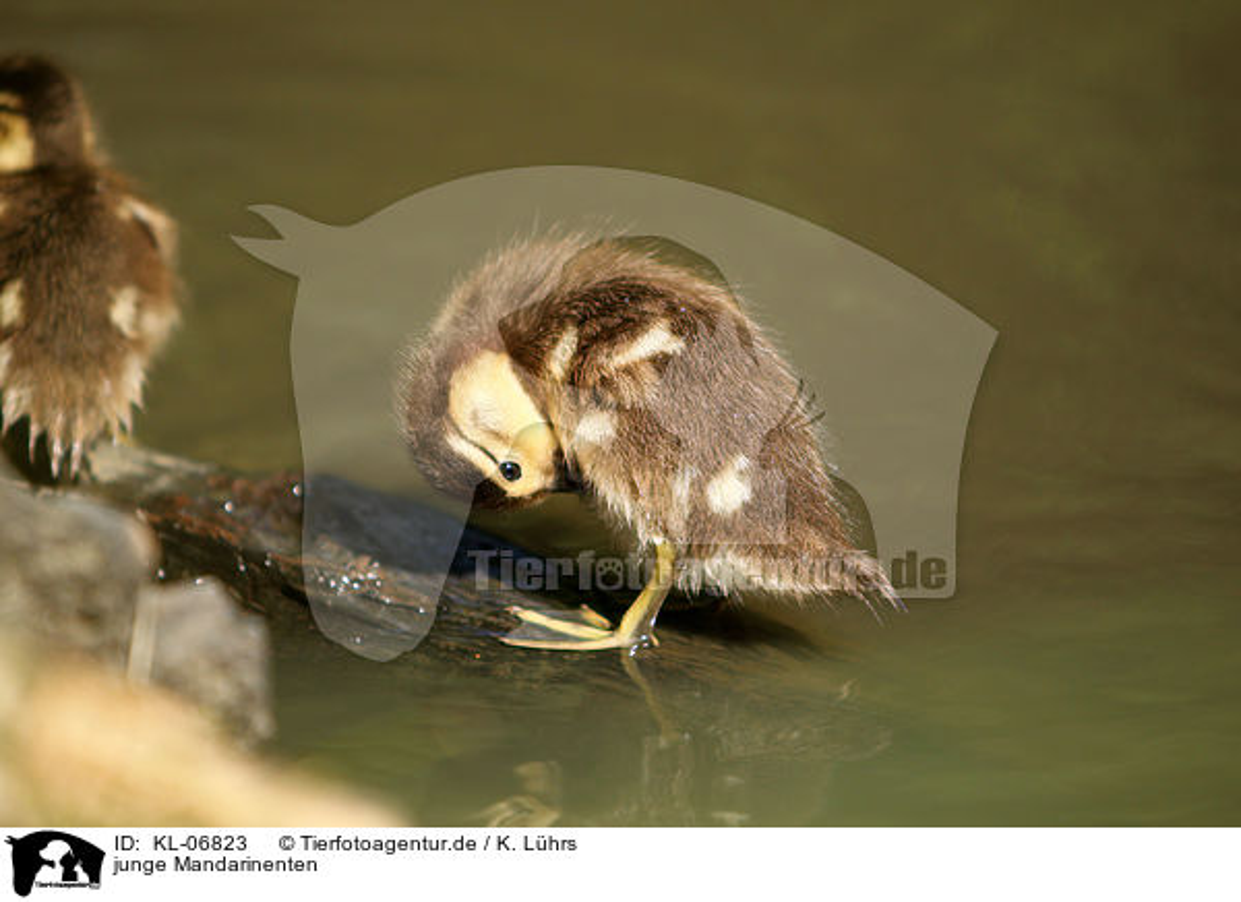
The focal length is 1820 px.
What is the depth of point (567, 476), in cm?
35.9
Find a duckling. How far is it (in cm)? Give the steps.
Pixel: (629, 425)
Edge pixels: (447, 301), (898, 603)
Apparent size = sqrt((898 - 447)^2 + (603 - 301)^2) = 543 px
Physical size ≈ 10.5 cm
Depth = focal length * physical size / apparent size = 1820 * 10.5 / 543 = 35.2 cm
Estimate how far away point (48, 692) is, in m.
0.318
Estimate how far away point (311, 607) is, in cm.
35.8
